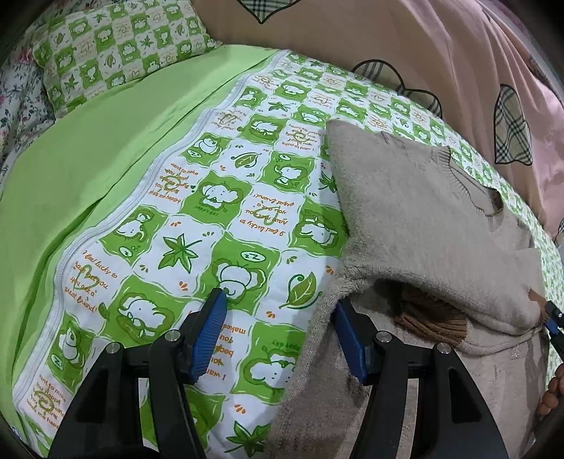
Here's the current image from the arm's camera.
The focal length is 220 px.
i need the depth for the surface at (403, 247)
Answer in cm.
12.1 cm
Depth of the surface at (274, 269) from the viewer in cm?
13.4 cm
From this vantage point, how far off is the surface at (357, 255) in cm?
12.0 cm
